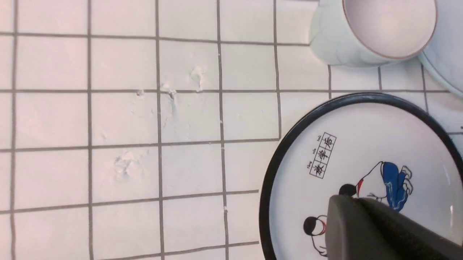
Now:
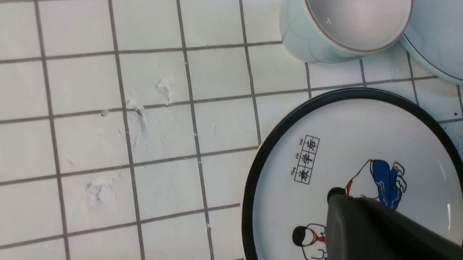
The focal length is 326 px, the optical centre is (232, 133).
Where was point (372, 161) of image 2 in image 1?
[382, 163]
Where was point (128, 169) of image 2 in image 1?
[156, 147]
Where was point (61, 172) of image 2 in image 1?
[93, 144]
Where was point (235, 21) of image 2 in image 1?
[267, 20]
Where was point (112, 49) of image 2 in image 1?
[153, 35]
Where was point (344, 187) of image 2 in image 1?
[355, 184]
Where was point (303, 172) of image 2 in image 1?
[318, 166]
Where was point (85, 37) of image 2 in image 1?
[128, 20]
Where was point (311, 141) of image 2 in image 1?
[329, 138]
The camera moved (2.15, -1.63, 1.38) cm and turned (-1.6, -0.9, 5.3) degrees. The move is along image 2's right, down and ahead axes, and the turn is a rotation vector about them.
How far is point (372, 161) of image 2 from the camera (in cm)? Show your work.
Match in image 1: (382, 163)
Lens distortion: small
With the camera's turn undone = (382, 163) rotated by (1.6, 0.9, -5.3) degrees = (390, 140)
Shift in y = 140 - 161 = -21 px
Pixels from centre = 140 - 133 = 7 px
Depth = (focal length · move down - pixels from centre · move ahead) / shift = (326 · (-1.63) - 7 · 1.38) / (-21) = (-531.38 - 9.66) / (-21) = -541.04 / (-21) = 25.8 cm
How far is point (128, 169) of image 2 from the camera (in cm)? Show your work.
Match in image 1: (156, 147)
Lens distortion: small
With the camera's turn undone = (156, 147) rotated by (1.6, 0.9, -5.3) degrees = (163, 145)
Shift in x = 163 - 128 = 35 px
Pixels from centre = 163 - 232 = -69 px
Depth = (focal length · move right - pixels from centre · move ahead) / shift = (326 · 2.15 - (-69) · 1.38) / 35 = (700.9 - (-95.22)) / 35 = 796.12 / 35 = 22.7 cm
